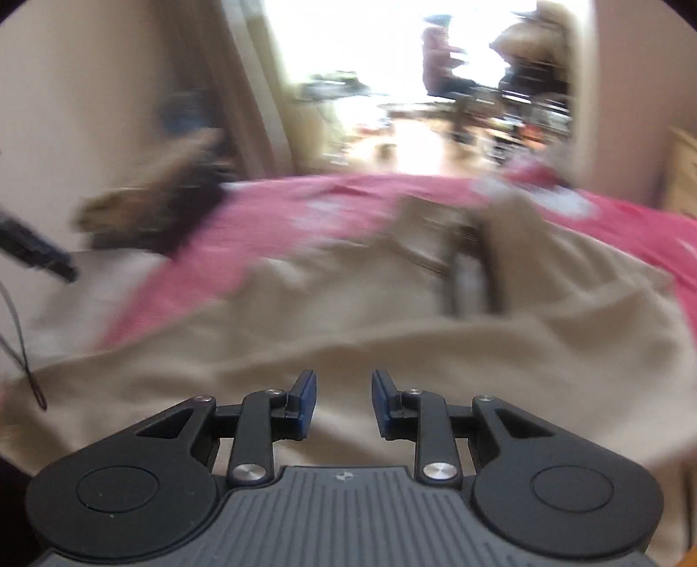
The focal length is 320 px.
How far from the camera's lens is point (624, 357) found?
0.195 meters

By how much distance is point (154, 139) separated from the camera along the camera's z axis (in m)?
1.303

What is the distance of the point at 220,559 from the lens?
3.1 centimetres

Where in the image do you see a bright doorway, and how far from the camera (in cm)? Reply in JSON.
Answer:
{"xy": [414, 78], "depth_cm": 221.9}

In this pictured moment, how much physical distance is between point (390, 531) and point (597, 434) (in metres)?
0.218

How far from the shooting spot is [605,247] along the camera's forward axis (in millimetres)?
273

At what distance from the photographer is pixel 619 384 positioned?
18.3cm

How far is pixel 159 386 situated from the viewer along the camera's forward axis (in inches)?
10.80

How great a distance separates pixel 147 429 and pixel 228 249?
405 mm

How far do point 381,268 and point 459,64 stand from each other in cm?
256.3

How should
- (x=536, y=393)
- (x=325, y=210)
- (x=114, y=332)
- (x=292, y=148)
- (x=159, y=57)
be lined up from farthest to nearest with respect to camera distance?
(x=292, y=148) > (x=159, y=57) > (x=325, y=210) > (x=114, y=332) > (x=536, y=393)

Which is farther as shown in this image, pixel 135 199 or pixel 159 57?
pixel 159 57

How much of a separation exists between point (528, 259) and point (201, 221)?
0.485 meters

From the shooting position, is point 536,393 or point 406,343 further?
point 406,343

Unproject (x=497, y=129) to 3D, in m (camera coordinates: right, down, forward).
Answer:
(0.901, -0.950, 1.697)

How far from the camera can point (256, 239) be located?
442 mm

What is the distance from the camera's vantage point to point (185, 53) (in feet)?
3.893

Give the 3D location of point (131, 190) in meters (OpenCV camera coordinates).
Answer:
(-0.316, -0.140, 0.390)

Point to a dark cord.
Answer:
[24, 362]
